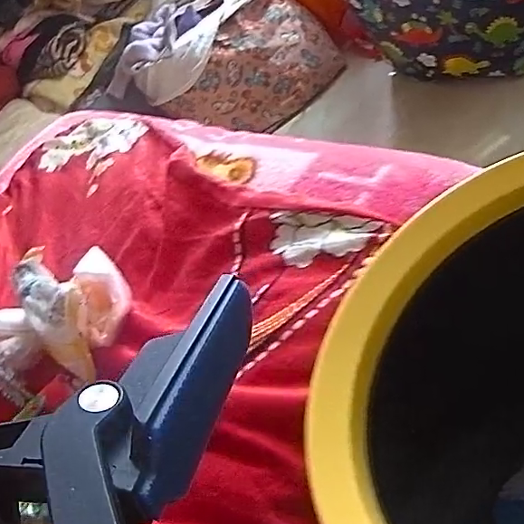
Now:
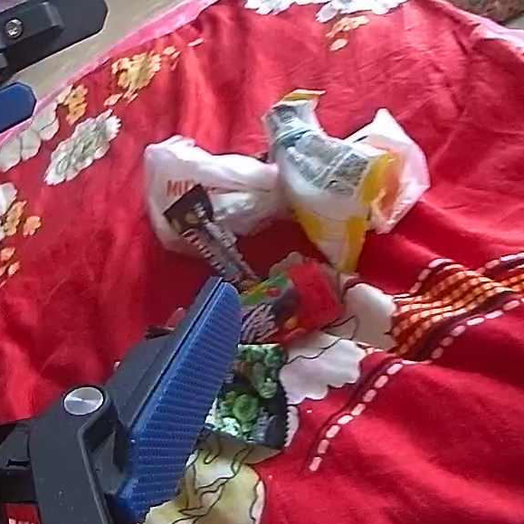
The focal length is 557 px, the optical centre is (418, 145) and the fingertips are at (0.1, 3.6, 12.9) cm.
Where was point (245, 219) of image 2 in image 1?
[20, 356]
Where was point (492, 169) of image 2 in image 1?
[186, 273]
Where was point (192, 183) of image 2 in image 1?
out of view
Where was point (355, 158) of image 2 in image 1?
[59, 296]
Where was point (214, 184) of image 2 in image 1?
out of view
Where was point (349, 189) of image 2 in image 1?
[61, 320]
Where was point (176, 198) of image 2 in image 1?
out of view
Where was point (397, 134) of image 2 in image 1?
[101, 266]
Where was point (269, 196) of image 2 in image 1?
[30, 335]
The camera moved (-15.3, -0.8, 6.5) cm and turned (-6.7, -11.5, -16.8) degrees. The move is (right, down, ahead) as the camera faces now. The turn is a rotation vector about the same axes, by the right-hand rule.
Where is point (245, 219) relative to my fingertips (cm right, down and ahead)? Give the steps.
Match in image 1: (20, 356)
Lens distortion: too large to triangulate
Depth by eye ≈ 31.5 cm
Right of the camera ≈ -10.2 cm
Down from the camera ≈ 4.4 cm
Offset = (right, down, depth) − fingertips = (-10.2, 4.4, 31.5) − (0.1, 3.6, 12.9) = (-10.3, 0.8, 18.6) cm
Would closing now pinch that exact spot? no
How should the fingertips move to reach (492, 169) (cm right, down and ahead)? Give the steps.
Match in image 1: (186, 273)
Lens distortion: too large to triangulate
Depth by eye ≈ 34.9 cm
Right of the camera = (x − centre x) × depth ÷ focal length = (492 − 418) × 34.9 ÷ 557 = 4.6 cm
Down from the camera = (y − centre y) × depth ÷ focal length = (169 − 145) × 34.9 ÷ 557 = 1.5 cm
Offset = (right, down, depth) − fingertips = (4.6, 1.5, 34.9) − (0.1, 3.6, 12.9) = (4.5, -2.1, 22.0) cm
Would closing now pinch that exact spot? no
